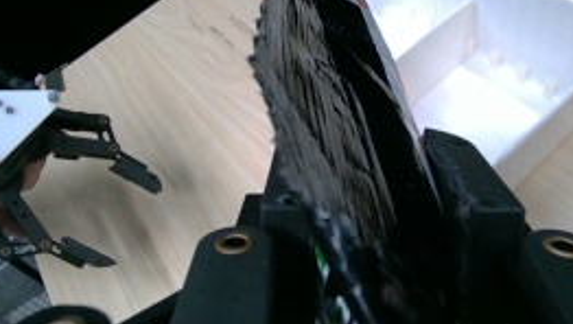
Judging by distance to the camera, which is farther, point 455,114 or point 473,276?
point 455,114

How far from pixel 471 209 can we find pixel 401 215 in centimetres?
1.1

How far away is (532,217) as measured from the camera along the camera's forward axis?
309 mm

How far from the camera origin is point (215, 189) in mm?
411

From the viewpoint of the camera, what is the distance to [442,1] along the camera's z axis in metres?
0.377

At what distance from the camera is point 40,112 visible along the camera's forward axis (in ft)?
0.973

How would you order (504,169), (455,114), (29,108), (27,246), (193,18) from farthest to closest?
(193,18) > (455,114) > (27,246) > (29,108) > (504,169)

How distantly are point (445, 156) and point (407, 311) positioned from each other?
0.032m

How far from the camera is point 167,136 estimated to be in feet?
1.522

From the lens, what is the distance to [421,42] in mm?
340

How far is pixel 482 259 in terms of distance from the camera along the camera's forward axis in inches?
2.87

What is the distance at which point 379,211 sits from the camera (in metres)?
0.074

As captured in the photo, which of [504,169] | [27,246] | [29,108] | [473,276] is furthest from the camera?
[27,246]

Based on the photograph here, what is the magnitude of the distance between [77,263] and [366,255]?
1.065ft

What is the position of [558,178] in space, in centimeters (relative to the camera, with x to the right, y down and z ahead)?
(18.9, 1.2, 31.6)

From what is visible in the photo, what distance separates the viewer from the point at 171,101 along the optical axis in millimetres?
487

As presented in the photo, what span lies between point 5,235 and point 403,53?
0.965ft

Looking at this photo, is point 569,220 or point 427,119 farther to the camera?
point 427,119

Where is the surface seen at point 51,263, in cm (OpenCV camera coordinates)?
(-20.1, 8.7, 43.0)

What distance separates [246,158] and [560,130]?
0.246 m

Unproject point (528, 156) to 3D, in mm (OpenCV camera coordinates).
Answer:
(150, -3, 285)

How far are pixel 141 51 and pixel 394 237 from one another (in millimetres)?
528

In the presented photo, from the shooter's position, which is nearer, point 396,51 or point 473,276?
point 473,276
